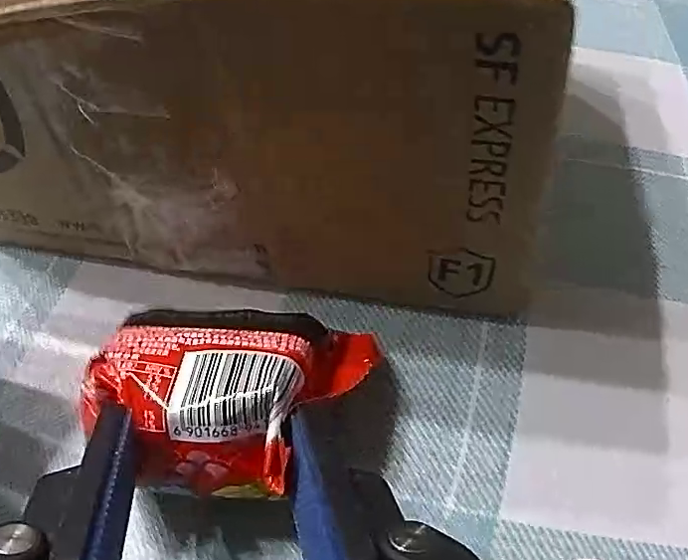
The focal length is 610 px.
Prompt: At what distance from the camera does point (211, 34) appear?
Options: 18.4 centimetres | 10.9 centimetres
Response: 10.9 centimetres

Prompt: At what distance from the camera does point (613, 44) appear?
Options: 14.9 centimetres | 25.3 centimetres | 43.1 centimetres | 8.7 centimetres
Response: 25.3 centimetres

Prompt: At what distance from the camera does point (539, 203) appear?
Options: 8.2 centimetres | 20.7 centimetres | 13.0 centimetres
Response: 13.0 centimetres

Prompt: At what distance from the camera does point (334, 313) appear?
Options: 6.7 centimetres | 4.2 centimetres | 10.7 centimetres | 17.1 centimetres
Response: 17.1 centimetres

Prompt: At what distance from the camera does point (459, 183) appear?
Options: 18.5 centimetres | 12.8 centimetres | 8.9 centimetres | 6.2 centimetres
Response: 12.8 centimetres

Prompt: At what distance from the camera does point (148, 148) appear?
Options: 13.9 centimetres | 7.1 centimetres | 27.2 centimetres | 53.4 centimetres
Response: 13.9 centimetres

